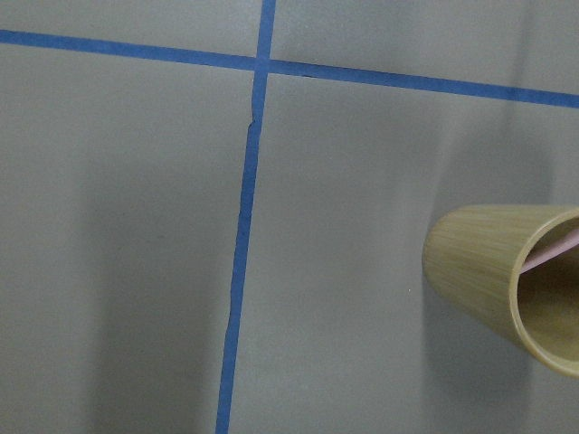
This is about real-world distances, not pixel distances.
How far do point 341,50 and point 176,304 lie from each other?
0.767ft

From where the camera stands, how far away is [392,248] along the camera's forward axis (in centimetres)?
32.7

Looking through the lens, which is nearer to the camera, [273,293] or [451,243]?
[451,243]

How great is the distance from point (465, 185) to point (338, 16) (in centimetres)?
16.3

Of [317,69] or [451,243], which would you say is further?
[317,69]

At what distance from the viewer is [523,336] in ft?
0.660

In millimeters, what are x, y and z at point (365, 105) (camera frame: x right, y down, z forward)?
(57, -85, 322)

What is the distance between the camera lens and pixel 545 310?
0.273m

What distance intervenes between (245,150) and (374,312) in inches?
6.37

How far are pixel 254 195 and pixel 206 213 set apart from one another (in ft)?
0.130

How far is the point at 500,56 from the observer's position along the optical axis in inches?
12.66

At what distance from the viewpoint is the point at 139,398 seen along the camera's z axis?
32.9 cm

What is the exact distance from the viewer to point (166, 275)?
32.5cm

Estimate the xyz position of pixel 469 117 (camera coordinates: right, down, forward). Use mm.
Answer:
(138, -76, 323)

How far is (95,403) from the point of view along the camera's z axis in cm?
32.8

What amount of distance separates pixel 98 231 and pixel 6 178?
0.264 feet

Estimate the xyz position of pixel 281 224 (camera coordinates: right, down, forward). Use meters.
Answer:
(-0.007, 0.007, 0.325)

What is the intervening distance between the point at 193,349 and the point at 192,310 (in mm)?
31

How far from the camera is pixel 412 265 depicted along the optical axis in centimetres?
32.8

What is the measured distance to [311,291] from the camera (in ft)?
1.075

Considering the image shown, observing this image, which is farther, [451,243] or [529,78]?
[529,78]
